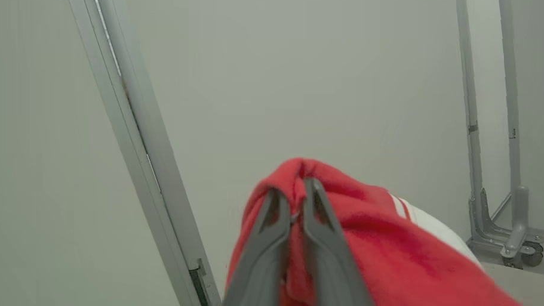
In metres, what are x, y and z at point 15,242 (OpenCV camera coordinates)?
(-0.316, 0.111, 0.379)

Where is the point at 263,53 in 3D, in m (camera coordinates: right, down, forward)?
(-0.014, -0.181, 0.552)

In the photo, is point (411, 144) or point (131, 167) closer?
point (131, 167)

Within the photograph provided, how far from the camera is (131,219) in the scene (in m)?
0.445

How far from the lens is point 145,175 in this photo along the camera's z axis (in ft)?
1.494

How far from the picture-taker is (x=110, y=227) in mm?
431

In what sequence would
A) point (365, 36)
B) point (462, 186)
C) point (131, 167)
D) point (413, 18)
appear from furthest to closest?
point (462, 186) → point (413, 18) → point (365, 36) → point (131, 167)

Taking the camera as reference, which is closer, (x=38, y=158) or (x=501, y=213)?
(x=38, y=158)

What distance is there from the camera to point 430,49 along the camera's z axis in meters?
0.814

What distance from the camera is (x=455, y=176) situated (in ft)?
2.977

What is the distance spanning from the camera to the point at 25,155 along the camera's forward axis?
38.6cm

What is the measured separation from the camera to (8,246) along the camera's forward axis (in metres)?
0.375

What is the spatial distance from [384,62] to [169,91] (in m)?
0.515

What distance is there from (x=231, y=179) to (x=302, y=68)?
0.866 feet

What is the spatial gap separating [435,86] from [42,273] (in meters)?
0.962

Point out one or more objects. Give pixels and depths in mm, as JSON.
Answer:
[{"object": "grey post", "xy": [129, 142], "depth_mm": 447}]

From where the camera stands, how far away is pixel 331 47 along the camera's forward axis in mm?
632

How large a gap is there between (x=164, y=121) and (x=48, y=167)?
0.158 metres
